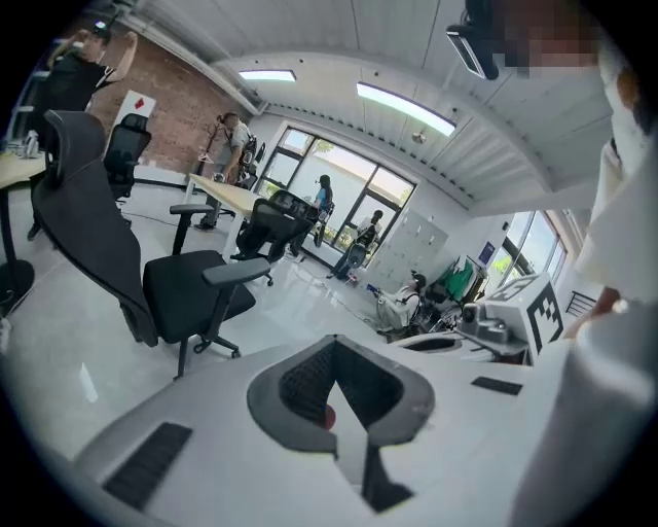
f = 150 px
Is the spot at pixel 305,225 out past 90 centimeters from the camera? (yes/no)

Yes.

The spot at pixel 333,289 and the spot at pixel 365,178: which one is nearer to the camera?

spot at pixel 333,289

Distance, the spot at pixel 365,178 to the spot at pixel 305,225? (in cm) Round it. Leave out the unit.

274

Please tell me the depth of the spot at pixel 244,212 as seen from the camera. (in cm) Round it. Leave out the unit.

112

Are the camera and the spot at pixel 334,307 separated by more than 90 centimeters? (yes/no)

Yes.

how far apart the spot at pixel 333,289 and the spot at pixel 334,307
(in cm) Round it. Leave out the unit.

51

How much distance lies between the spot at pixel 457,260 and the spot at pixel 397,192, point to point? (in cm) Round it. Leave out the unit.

198

